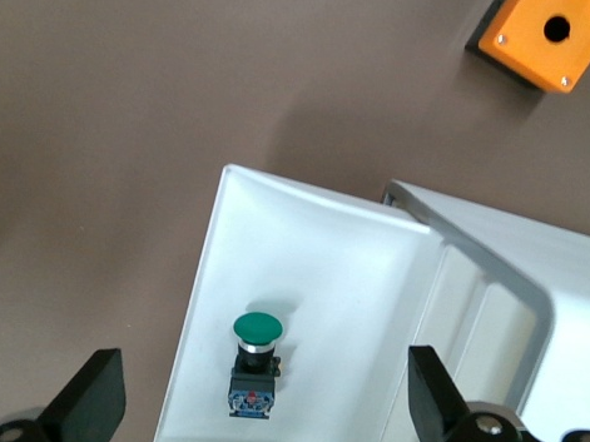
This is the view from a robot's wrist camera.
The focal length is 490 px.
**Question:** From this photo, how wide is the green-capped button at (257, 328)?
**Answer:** 1.4 inches.

